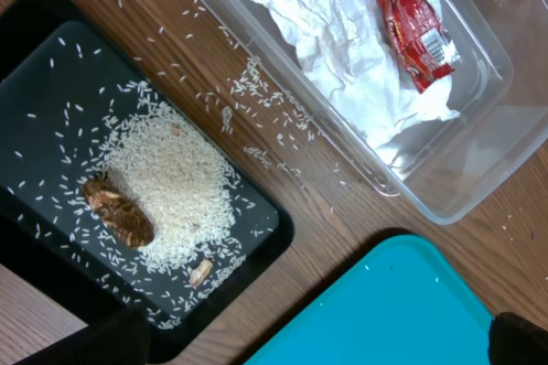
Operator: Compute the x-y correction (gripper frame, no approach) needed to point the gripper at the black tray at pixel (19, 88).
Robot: Shift 0.240 m to the left and 0.028 m up.
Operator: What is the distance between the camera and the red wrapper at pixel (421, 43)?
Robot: 0.314 m.
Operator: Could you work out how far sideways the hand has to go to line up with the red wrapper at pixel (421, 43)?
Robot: My estimate is 0.087 m to the right.
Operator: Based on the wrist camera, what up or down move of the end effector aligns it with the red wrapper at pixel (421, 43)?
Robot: Looks like 0.058 m up.
